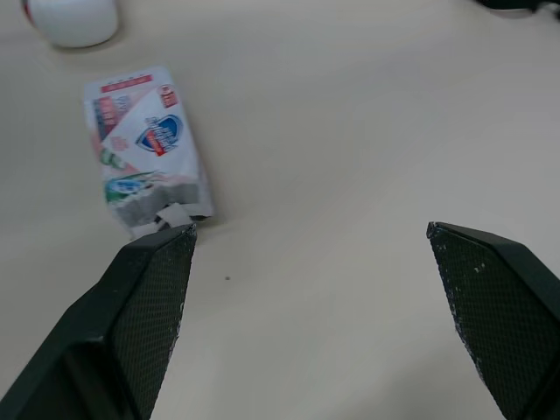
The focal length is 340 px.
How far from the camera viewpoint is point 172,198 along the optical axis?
0.181m

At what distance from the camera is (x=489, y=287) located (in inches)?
2.89

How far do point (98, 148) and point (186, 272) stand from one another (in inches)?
5.30

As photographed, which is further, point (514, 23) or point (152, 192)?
point (514, 23)

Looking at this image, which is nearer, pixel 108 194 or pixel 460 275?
pixel 460 275

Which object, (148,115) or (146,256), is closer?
(146,256)

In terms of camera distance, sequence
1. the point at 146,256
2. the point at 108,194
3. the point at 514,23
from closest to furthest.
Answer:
the point at 146,256, the point at 108,194, the point at 514,23

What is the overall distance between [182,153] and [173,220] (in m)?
0.040

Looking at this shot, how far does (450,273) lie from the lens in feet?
0.299

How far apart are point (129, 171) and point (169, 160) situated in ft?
0.070

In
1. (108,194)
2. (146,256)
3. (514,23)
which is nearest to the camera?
(146,256)

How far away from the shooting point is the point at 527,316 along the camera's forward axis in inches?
2.46

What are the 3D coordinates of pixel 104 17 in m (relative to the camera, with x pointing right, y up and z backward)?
(-0.148, 0.162, -0.281)

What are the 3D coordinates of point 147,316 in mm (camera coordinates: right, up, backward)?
(-27, -21, -68)

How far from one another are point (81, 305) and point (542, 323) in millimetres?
81

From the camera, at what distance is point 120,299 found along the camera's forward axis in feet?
0.198

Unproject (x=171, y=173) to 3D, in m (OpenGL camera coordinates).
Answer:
(-0.059, 0.021, -0.184)

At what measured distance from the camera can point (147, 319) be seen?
0.222ft

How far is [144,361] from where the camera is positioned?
0.067 metres

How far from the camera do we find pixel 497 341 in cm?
7.1

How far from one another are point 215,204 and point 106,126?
0.079 m

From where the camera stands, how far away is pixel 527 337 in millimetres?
63
